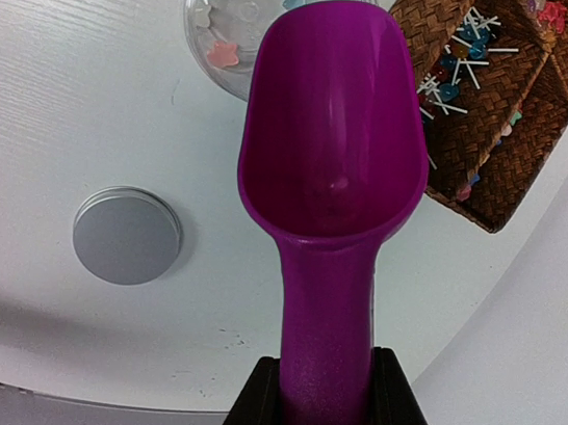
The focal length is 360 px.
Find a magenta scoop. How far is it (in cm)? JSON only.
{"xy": [334, 166], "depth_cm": 12.4}
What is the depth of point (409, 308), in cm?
45.7
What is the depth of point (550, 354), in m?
0.45
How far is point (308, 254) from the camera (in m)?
0.08
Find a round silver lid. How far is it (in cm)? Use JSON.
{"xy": [128, 234], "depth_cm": 24.7}
